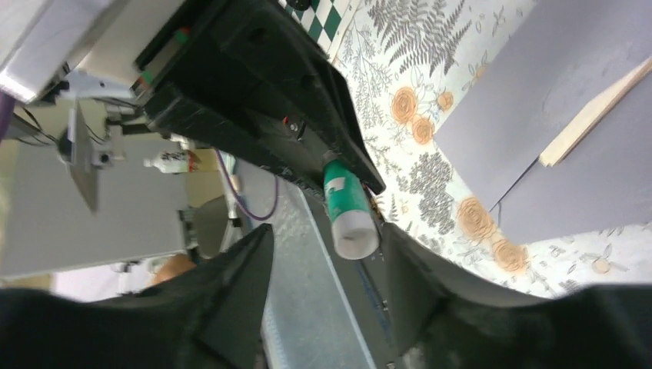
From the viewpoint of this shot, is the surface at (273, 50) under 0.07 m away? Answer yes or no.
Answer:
no
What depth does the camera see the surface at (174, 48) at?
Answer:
It's roughly 0.132 m from the lens.
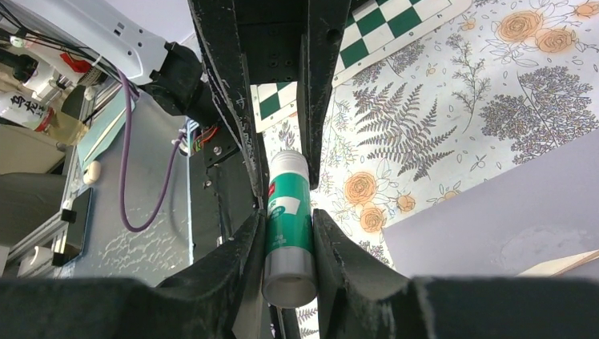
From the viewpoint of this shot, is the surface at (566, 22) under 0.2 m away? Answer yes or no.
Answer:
no
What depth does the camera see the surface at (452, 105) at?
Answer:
It's roughly 0.372 m from the lens.
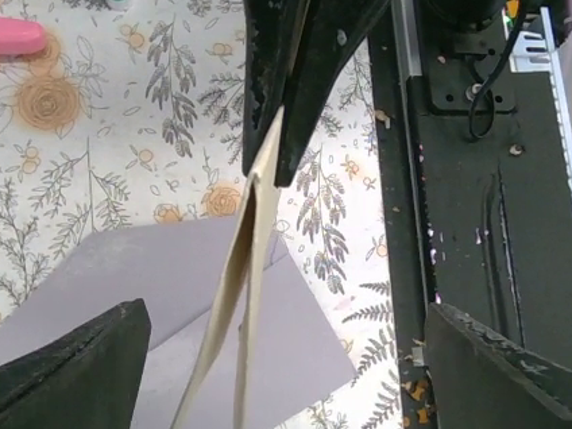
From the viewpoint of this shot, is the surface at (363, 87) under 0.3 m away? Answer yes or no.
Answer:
no
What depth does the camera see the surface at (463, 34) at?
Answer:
It's roughly 0.457 m from the lens.
